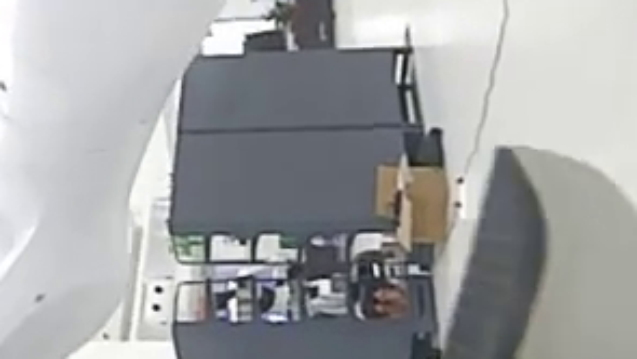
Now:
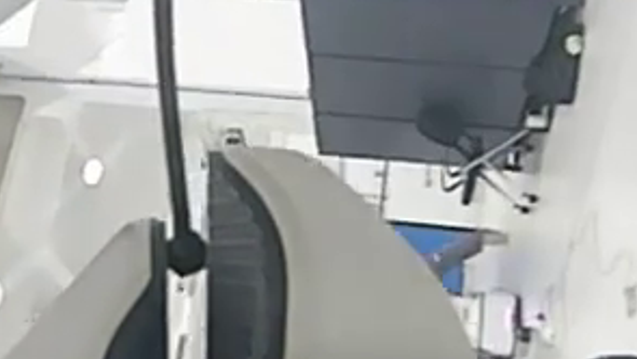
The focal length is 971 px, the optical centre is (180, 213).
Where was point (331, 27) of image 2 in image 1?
out of view
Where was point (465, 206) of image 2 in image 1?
out of view
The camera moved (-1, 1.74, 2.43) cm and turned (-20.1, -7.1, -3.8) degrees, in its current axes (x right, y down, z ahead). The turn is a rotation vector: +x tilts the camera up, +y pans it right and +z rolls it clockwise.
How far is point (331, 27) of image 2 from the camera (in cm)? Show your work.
Match in image 1: out of view, so can't triangulate
Depth by eye ≈ 491.7 cm
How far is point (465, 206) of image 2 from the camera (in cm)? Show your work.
Match in image 1: out of view, so can't triangulate
Depth by eye ≈ 538.8 cm
